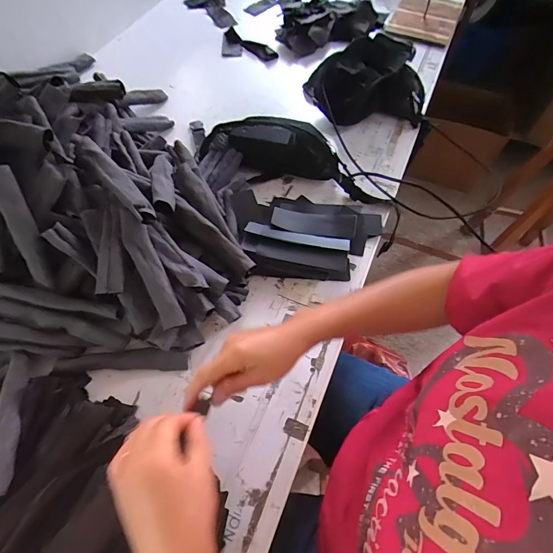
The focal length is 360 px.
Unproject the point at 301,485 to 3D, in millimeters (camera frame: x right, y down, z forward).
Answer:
(75, 636, 1102)

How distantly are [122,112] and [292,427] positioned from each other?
28.38 inches

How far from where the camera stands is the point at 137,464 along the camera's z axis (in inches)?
11.31

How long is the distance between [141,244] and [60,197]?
141mm

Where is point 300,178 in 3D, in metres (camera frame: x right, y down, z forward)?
(0.050, -0.204, 0.753)

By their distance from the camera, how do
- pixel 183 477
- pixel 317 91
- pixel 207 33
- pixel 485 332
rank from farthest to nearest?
pixel 207 33 → pixel 317 91 → pixel 485 332 → pixel 183 477

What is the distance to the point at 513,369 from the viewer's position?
0.917 ft

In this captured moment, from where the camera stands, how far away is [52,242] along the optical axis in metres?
0.491

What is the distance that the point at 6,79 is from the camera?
20.64 inches

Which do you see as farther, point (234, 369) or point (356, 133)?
point (356, 133)

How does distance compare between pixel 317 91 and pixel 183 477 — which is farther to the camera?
pixel 317 91

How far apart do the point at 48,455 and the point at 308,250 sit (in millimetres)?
456

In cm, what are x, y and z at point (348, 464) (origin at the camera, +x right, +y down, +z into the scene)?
(9.4, 24.7, 47.6)

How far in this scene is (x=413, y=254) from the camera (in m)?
1.650

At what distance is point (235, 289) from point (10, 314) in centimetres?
32.1

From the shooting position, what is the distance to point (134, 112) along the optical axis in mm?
822

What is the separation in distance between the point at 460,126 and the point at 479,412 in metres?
1.645

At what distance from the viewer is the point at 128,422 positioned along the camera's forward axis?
48.0 centimetres

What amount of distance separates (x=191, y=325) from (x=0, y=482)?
281 millimetres

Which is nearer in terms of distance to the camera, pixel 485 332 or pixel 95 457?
pixel 485 332

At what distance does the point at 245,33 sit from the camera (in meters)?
1.067

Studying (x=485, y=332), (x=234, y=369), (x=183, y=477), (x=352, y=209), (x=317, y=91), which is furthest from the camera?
(x=317, y=91)

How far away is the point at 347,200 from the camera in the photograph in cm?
73.7
